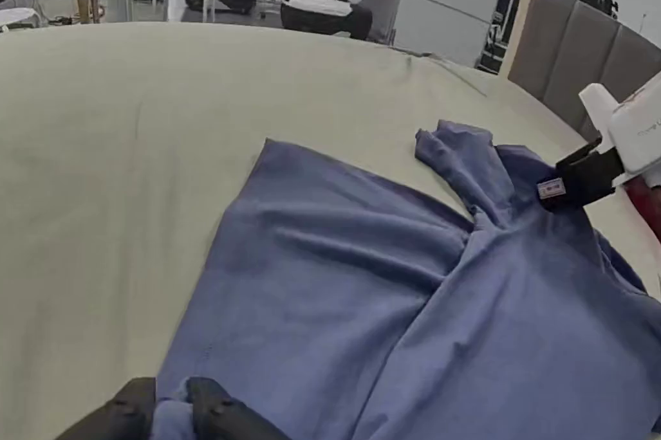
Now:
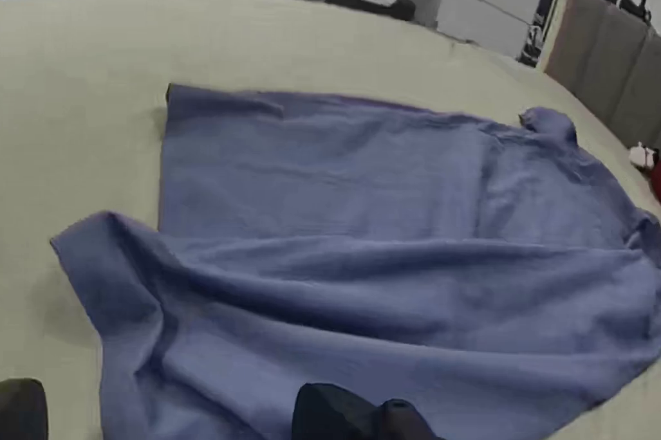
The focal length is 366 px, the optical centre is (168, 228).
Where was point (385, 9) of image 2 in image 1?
[340, 23]
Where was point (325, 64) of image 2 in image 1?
[258, 114]
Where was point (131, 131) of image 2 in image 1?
[10, 248]
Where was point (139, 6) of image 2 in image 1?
[64, 53]
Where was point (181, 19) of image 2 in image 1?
[104, 68]
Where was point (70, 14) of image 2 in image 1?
out of view
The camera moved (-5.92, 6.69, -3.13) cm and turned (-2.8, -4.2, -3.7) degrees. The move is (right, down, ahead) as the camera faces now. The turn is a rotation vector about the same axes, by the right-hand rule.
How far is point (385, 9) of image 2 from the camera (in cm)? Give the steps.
In image 1: (340, 23)
Lens distortion: too large to triangulate
Depth by eye ≈ 206.1 cm
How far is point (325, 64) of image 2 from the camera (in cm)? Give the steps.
In image 1: (258, 114)
Lens distortion: too large to triangulate
Depth by eye ≈ 39.2 cm
